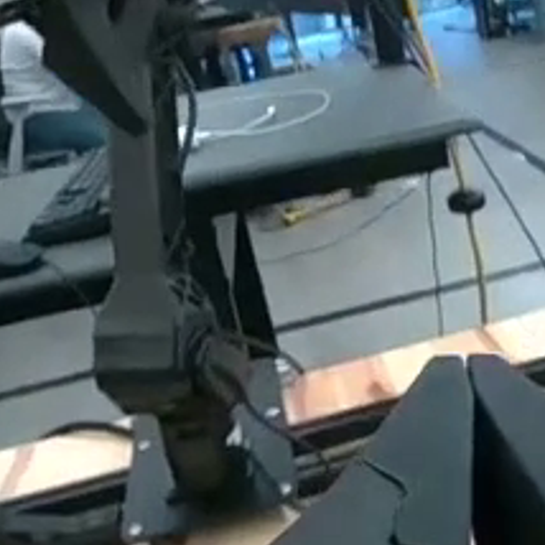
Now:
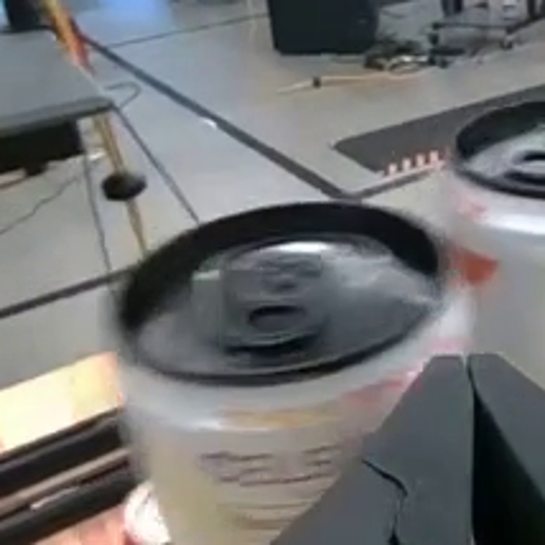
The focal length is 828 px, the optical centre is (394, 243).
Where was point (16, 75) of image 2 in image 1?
[397, 100]
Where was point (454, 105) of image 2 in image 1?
out of view
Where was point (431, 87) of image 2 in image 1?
out of view
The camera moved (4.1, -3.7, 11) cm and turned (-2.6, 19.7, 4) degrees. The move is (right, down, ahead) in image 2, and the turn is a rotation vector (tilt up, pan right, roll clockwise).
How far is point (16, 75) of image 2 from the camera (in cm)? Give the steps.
Match in image 1: (397, 100)
Lens distortion: small
With the camera's turn undone = (397, 100) rotated by (2.6, -19.7, -4) degrees = (87, 61)
Shift in x = 87 - 16 = 71 px
Pixels from centre = 87 - 394 = -307 px
Depth = (focal length × move right - pixels from centre × move ahead) / shift = (828 × 4.1 - (-307) × 11) / 71 = (3394.8 - (-3377)) / 71 = 6771.8 / 71 = 95.4 cm
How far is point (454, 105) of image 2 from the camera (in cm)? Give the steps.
Match in image 1: out of view, so can't triangulate
Depth by eye ≈ 375.4 cm
